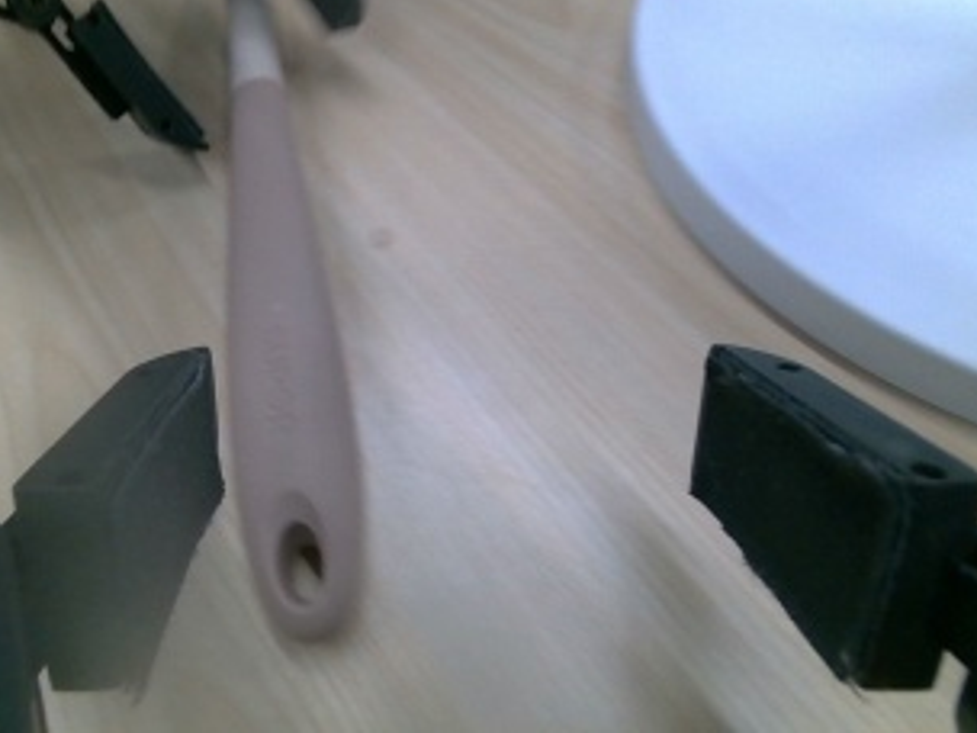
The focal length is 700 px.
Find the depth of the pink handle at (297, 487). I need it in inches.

4.7 in.

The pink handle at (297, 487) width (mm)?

About 21 mm, judging by the image.

